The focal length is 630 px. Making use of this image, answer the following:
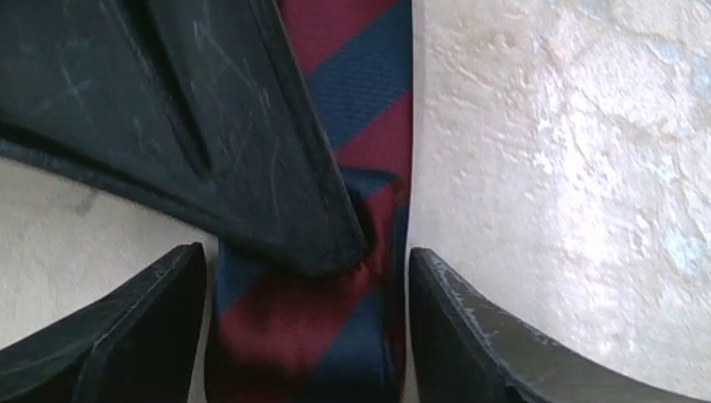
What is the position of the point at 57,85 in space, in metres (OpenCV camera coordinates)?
(-0.050, -0.019, 0.101)

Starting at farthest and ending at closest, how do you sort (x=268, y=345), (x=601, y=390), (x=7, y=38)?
(x=268, y=345) > (x=7, y=38) > (x=601, y=390)

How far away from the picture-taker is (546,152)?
0.533ft

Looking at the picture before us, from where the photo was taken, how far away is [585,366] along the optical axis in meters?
0.084

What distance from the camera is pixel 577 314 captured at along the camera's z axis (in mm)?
155

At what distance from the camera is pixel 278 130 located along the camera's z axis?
0.109 metres

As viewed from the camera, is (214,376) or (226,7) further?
(214,376)

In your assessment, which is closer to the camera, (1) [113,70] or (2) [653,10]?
(1) [113,70]

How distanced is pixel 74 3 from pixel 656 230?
0.141 m

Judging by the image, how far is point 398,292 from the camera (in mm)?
145

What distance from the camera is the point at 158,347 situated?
111mm

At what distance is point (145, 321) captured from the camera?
0.336 ft

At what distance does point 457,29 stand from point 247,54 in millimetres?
84

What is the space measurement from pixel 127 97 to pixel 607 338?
4.80 inches

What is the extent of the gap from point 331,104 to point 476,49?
47mm

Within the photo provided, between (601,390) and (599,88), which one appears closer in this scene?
(601,390)

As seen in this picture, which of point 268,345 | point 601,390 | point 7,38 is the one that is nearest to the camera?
point 601,390

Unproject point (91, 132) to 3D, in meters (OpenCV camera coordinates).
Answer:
(-0.045, -0.012, 0.105)

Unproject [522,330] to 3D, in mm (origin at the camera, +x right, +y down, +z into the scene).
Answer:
(25, 19, 97)

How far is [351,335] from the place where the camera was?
0.129 m

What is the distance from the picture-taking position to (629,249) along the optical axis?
158mm

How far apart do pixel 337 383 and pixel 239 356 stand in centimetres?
2.1

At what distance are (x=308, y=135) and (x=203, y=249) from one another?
5.7 centimetres
